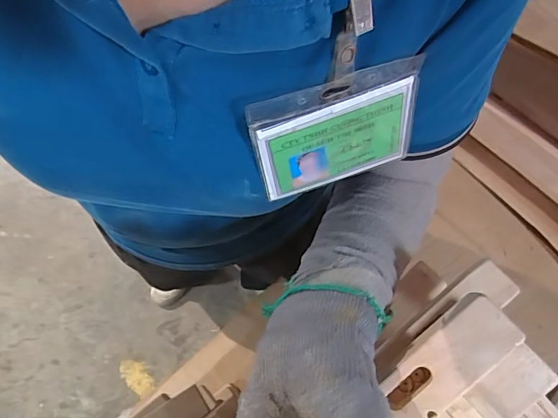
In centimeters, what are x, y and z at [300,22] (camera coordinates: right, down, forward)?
(1.0, -8.5, 19.5)

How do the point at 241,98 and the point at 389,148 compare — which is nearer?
the point at 241,98

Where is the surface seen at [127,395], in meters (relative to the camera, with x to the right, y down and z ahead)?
(-0.439, 0.542, 1.244)

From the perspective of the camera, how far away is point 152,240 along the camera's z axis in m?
0.392

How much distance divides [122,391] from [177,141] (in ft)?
3.957

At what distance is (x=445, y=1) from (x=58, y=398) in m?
1.431

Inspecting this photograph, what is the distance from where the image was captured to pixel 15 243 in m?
1.371

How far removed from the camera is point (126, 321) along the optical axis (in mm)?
1293

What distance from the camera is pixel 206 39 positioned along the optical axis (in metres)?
0.210

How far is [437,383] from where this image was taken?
22.3cm

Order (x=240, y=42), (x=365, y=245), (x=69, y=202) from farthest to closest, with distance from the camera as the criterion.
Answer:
(x=69, y=202) > (x=365, y=245) > (x=240, y=42)

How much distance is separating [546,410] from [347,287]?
0.560ft

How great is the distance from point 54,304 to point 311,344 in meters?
1.332

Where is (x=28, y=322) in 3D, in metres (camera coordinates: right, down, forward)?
(-0.765, 0.346, 1.308)

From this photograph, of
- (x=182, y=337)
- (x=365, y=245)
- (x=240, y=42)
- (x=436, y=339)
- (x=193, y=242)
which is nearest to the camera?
(x=240, y=42)

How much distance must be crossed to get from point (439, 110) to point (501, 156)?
36.0cm

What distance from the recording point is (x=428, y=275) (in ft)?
1.233

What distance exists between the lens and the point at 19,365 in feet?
4.222

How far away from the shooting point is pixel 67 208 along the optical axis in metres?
1.406

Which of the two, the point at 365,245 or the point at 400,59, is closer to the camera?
the point at 400,59

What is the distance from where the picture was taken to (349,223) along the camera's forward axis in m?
0.299
